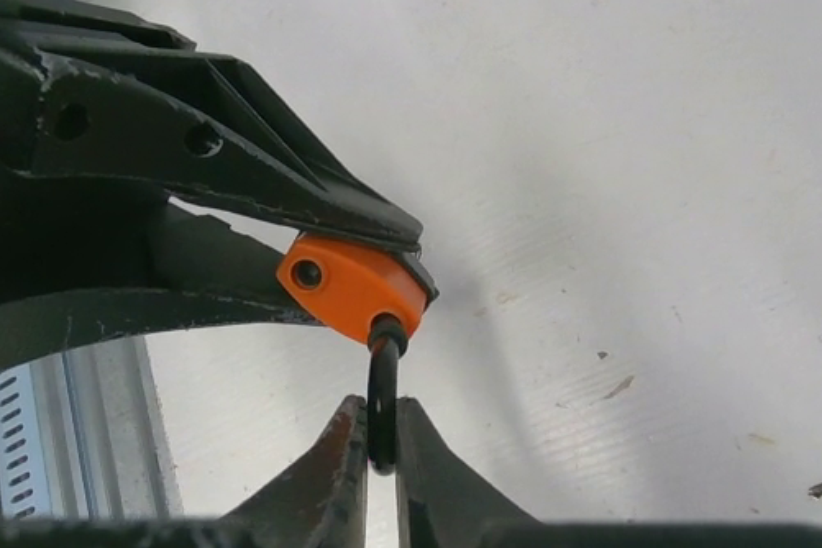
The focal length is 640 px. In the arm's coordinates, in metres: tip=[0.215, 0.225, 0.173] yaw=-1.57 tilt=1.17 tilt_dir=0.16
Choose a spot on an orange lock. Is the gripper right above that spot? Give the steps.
Orange lock: at (348, 283)
Going straight down, the gripper lands at: (501, 457)
Gap right in the image ≈ -0.014 m
Gap up in the image ≈ 0.037 m
Image right, in the arm's axes = (cos(yaw), sin(yaw)) = (cos(-1.57), sin(-1.57)) = (0.001, -1.000)
Image up, in the arm's axes = (-sin(yaw), cos(yaw)) = (1.000, 0.001)
Move = gap right × image right + gap up × image up = -0.014 × (0.001, -1.000) + 0.037 × (1.000, 0.001) = (0.037, 0.014) m
New position = tip + move = (0.215, 0.225) + (0.037, 0.014) = (0.252, 0.239) m
Length of the move = √(0.037² + 0.014²) = 0.040 m
Lined up (within 0.02 m)? 0.040 ≥ 0.02, so no
